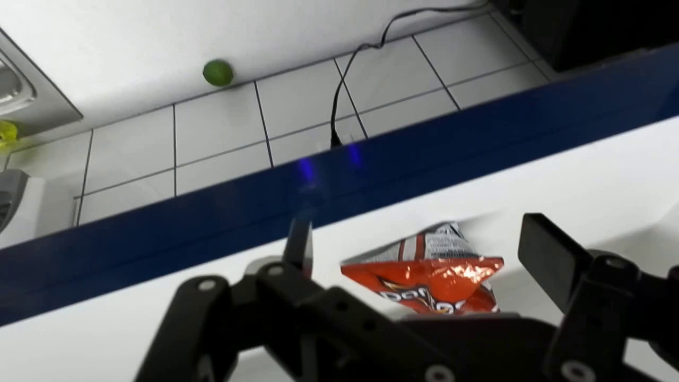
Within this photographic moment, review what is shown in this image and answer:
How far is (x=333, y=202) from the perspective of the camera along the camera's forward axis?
0.318 metres

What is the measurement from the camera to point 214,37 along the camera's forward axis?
0.827 meters

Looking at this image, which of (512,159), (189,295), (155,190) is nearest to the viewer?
(189,295)

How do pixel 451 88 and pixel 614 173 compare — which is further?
pixel 451 88

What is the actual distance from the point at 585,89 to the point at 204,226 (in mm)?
349

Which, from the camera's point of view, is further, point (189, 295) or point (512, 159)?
point (512, 159)

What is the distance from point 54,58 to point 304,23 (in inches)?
20.18

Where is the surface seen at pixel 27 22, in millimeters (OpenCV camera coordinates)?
(-586, -317, 726)

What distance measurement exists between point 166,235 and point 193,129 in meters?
0.618

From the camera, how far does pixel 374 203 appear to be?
31.7cm

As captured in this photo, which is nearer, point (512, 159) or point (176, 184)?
point (512, 159)

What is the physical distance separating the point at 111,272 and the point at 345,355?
10.97 inches

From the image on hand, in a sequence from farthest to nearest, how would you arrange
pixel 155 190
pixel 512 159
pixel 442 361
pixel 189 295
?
1. pixel 155 190
2. pixel 512 159
3. pixel 189 295
4. pixel 442 361

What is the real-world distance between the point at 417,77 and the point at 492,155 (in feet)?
1.879

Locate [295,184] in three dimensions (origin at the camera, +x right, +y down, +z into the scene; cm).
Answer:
(-4.0, -0.6, 33.0)

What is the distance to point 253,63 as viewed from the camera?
89.7 centimetres

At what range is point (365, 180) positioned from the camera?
32.5cm

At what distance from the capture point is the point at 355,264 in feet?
1.229

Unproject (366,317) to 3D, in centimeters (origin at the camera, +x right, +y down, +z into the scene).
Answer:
(0.5, 2.9, 8.9)

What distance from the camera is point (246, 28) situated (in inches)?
32.56

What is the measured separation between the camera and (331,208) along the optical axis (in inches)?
12.44

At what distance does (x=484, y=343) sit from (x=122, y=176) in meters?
0.885

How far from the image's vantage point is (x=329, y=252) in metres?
0.357
